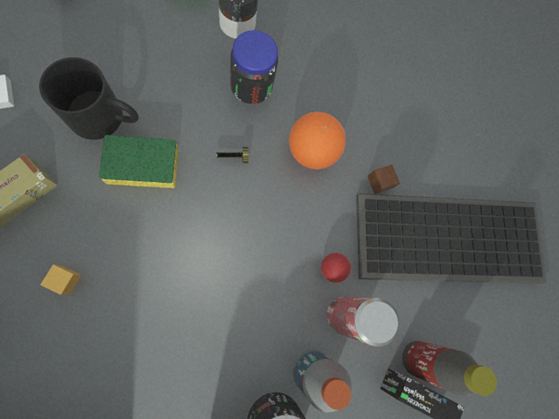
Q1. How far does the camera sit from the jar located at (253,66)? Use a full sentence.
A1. In this image, the depth of the jar located at (253,66) is roughly 518 millimeters.

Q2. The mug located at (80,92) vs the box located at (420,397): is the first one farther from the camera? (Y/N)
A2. Y

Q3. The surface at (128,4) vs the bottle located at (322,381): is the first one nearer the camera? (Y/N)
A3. N

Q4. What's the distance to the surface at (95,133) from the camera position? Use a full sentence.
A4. From the lens, the surface at (95,133) is about 548 millimeters away.

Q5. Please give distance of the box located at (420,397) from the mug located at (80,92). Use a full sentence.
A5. A straight line from the box located at (420,397) to the mug located at (80,92) would be 635 millimeters long.

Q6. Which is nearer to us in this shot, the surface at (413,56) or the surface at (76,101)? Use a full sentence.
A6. Looking at the surface at (413,56) and the surface at (76,101), the camera sits closer to the surface at (76,101).

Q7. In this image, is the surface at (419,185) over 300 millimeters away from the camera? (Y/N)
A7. Y

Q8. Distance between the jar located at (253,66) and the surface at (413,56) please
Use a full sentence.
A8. The direct distance between the jar located at (253,66) and the surface at (413,56) works out to 319 millimeters.

